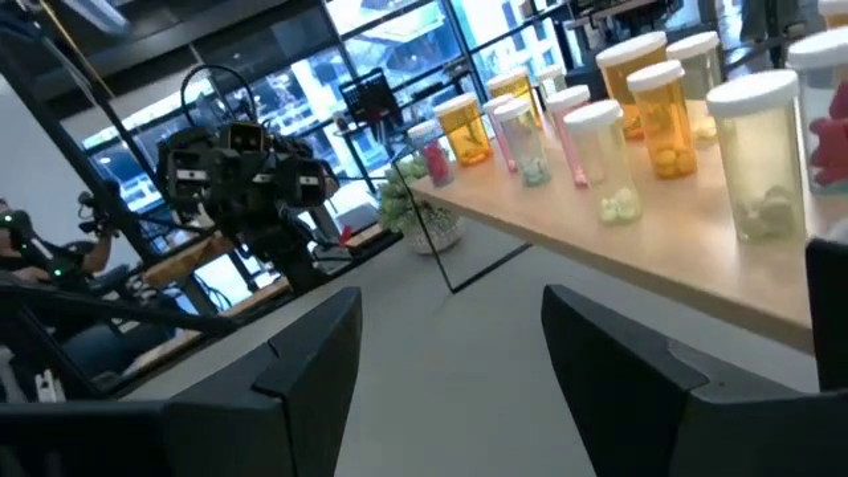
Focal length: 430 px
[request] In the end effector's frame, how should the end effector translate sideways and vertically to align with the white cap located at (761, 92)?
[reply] right: 4.2 in / up: 2.0 in
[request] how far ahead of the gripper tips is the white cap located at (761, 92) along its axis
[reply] 2.3 in
